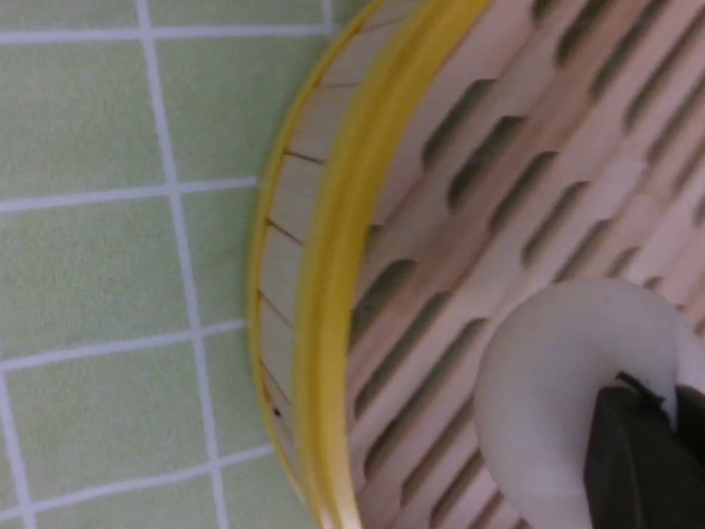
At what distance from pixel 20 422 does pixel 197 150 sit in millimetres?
83

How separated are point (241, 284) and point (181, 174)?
34mm

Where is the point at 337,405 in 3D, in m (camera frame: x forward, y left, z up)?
(0.134, 0.003, -0.029)

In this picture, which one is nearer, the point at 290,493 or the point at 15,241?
the point at 15,241

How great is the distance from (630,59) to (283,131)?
0.107 m

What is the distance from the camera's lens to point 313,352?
0.439 ft

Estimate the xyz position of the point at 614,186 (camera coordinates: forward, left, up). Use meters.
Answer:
(0.201, -0.080, 0.024)

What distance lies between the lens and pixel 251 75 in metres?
0.184

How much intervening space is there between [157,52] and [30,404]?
9.6 cm

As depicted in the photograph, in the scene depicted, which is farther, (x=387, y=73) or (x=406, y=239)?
(x=406, y=239)

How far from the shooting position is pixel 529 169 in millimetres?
188

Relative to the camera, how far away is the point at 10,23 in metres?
0.163

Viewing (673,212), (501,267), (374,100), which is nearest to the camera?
(374,100)

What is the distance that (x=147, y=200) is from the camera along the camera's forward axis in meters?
0.178

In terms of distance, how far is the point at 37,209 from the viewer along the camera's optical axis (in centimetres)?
16.9

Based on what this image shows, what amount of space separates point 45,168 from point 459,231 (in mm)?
106

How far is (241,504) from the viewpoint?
19.8 centimetres

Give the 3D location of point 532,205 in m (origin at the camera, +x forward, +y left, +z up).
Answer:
(0.190, -0.052, 0.017)

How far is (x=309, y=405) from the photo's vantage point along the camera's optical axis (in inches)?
5.34

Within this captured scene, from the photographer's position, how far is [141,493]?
0.187m

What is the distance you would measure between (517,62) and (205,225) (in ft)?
0.320

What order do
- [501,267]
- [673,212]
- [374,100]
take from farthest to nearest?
[673,212]
[501,267]
[374,100]

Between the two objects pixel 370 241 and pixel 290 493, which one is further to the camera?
pixel 290 493
